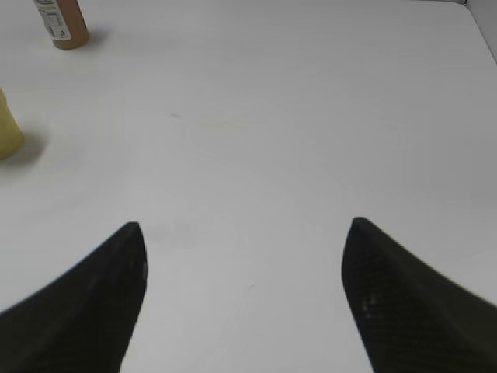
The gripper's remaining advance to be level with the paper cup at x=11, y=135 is 29.7 cm.
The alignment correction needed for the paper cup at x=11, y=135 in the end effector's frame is 24.5 cm to the left and 6.1 cm down.
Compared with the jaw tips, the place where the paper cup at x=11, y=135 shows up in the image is higher.
